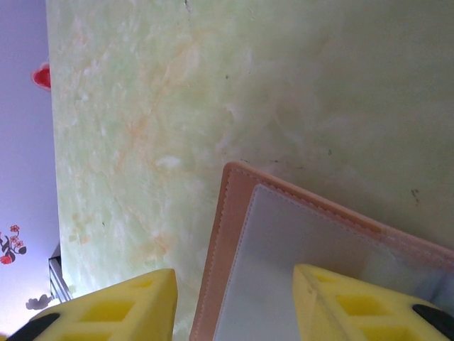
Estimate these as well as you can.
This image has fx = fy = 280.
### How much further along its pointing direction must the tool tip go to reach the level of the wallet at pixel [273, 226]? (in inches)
1.0 inches more.

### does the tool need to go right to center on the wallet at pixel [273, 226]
yes

